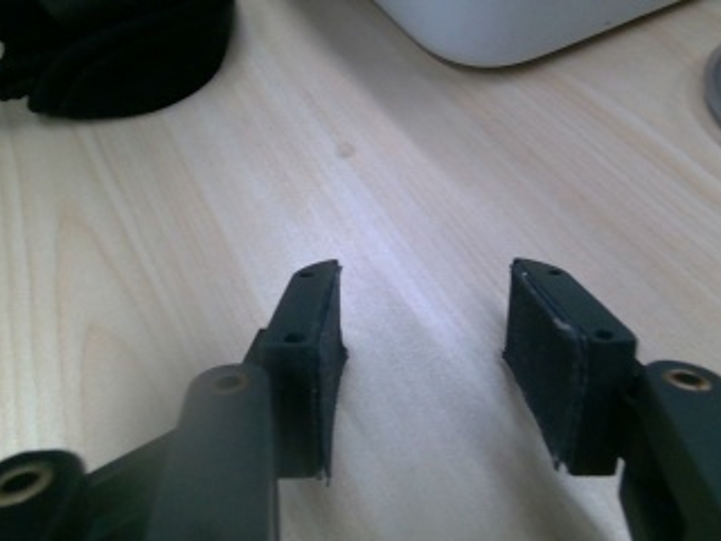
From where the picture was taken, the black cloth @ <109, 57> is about 0.157m away.
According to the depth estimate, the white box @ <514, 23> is 0.143m from the camera.
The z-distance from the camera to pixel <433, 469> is 0.098m.
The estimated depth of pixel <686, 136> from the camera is 0.137m.
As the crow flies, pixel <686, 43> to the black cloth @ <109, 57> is 0.188m.
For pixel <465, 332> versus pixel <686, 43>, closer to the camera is pixel <465, 332>.
